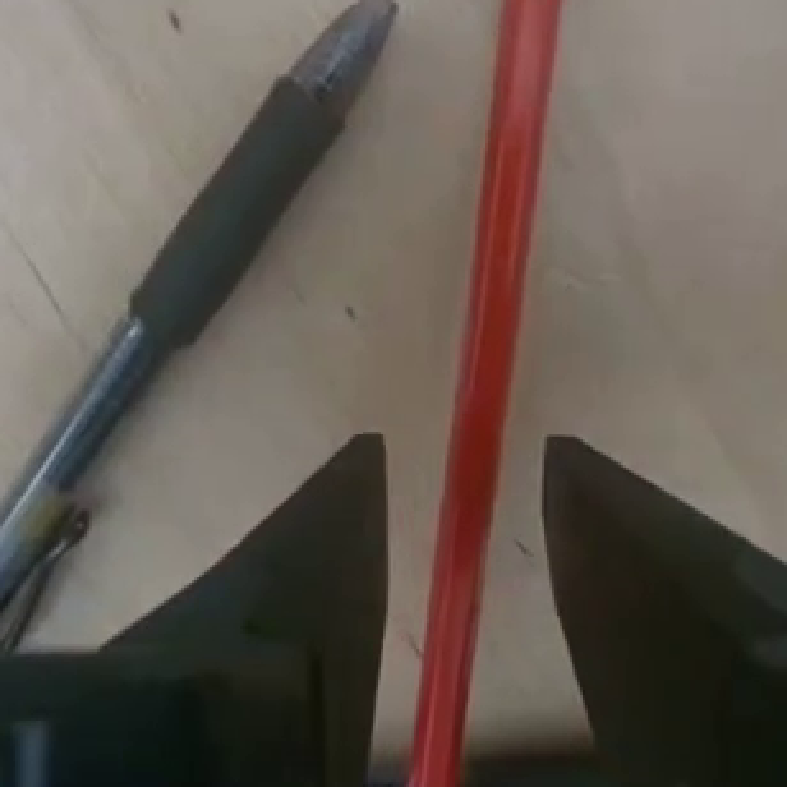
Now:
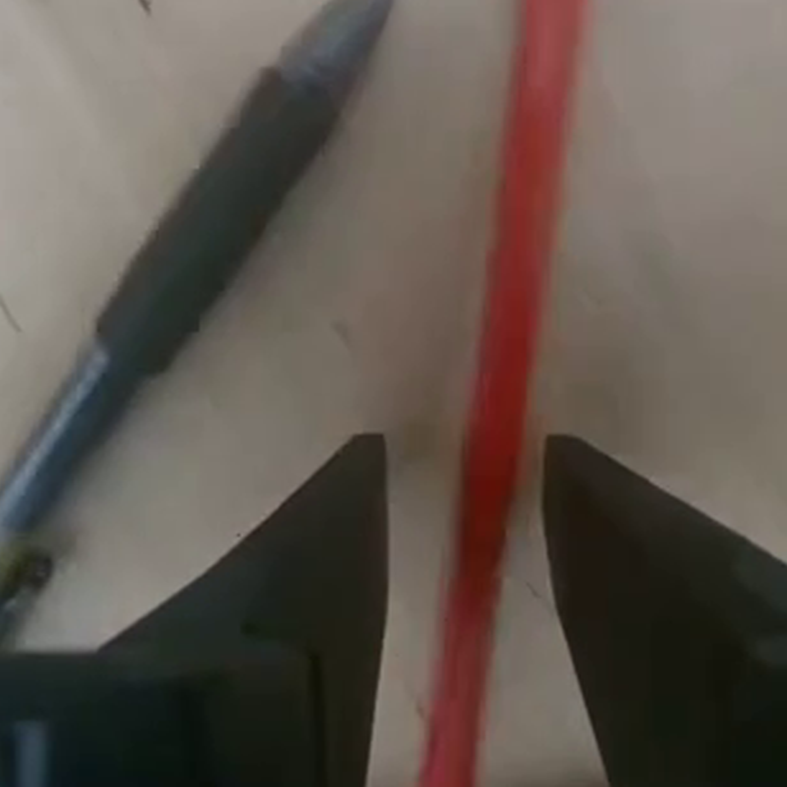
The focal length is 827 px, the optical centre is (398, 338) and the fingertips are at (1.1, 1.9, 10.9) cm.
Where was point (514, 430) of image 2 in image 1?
[501, 405]
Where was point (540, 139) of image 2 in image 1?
[521, 138]
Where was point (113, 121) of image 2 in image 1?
[146, 124]
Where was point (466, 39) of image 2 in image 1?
[456, 52]
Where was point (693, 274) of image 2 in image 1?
[660, 260]
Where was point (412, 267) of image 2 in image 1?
[410, 253]
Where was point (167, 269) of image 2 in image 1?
[194, 254]
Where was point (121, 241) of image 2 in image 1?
[152, 230]
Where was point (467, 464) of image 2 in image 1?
[459, 432]
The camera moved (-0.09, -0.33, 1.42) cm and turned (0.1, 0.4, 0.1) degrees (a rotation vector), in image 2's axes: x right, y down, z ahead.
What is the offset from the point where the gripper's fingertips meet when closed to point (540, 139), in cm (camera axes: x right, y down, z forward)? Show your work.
In image 1: (521, 138)
Lens distortion: small
Without the rotation = (521, 138) rotated by (-0.1, -0.4, -0.1) degrees = (515, 140)
Disparity in x = 515 - 540 = -25 px
Pixels from centre = 515 - 398 = 117 px
Depth = (focal length * move right - pixels from centre * move ahead) / disparity = (827 * (-0.09) - 117 * 1.42) / (-25) = (-74.43 - 166.14) / (-25) = -240.57 / (-25) = 9.6 cm
Right of the camera = (x - centre x) * depth / focal length = (540 - 398) * 9.6 / 827 = 1.6 cm
Down from the camera = (y - centre y) * depth / focal length = (139 - 338) * 9.6 / 827 = -2.3 cm
From the fingertips = (right, down, depth) - fingertips = (1.6, -2.3, 9.6) - (1.1, 1.9, 10.9) = (0.5, -4.2, -1.3) cm
Would closing now pinch that exact spot? no
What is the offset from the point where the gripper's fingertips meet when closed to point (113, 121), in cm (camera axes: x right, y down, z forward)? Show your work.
In image 1: (146, 124)
Lens distortion: small
Without the rotation = (146, 124) rotated by (-0.1, -0.4, -0.1) degrees = (139, 126)
Disparity in x = 139 - 113 = 26 px
Pixels from centre = 139 - 398 = -259 px
Depth = (focal length * move right - pixels from centre * move ahead) / disparity = (827 * (-0.09) - (-259) * 1.42) / 26 = (-74.43 - (-367.78)) / 26 = 293.35 / 26 = 11.3 cm
Right of the camera = (x - centre x) * depth / focal length = (113 - 398) * 11.3 / 827 = -3.9 cm
Down from the camera = (y - centre y) * depth / focal length = (121 - 338) * 11.3 / 827 = -3.0 cm
From the fingertips = (right, down, depth) - fingertips = (-3.9, -3.0, 11.3) - (1.1, 1.9, 10.9) = (-5.0, -4.9, 0.4) cm
Would closing now pinch that exact spot? no
